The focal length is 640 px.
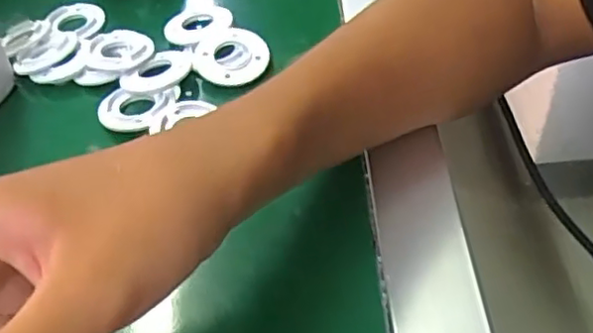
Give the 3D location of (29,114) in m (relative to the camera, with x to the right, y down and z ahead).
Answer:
(-0.164, -0.032, 0.381)

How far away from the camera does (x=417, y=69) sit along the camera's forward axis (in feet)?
0.976

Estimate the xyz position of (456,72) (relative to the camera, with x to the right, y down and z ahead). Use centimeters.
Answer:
(7.7, -4.6, 31.2)

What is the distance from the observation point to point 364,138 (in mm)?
288

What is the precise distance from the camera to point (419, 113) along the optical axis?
30.9 centimetres

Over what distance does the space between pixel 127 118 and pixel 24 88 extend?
8.7cm

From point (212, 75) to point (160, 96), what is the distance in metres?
0.033

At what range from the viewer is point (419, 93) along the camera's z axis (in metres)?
0.304

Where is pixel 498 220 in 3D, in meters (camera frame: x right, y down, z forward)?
(0.396, 0.103, 1.296)

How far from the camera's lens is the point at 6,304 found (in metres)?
0.212

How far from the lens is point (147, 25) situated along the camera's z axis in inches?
21.25

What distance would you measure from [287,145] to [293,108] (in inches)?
0.58

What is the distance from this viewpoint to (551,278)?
130.1 cm

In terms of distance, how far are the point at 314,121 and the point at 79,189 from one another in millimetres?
94

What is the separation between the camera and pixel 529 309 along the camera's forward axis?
1.297 meters

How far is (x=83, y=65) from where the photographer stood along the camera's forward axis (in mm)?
374
